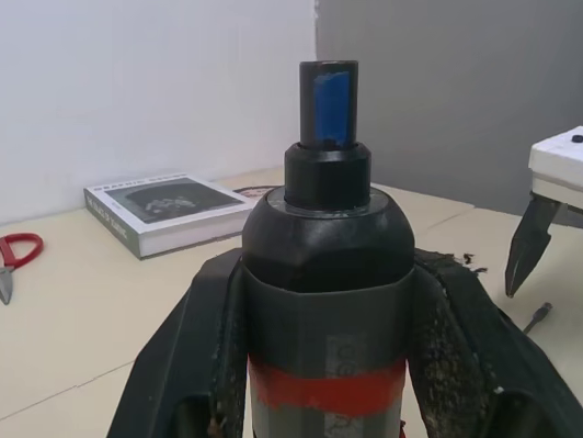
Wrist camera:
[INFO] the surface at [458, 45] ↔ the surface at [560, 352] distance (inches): 20.1
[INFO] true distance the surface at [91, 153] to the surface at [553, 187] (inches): 22.3
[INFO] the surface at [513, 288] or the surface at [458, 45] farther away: surface at [458, 45]
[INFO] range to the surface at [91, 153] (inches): 23.8
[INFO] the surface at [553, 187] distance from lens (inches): 8.9
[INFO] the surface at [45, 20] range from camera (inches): 20.8
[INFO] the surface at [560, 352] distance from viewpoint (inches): 11.2
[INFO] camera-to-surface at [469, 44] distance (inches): 25.3
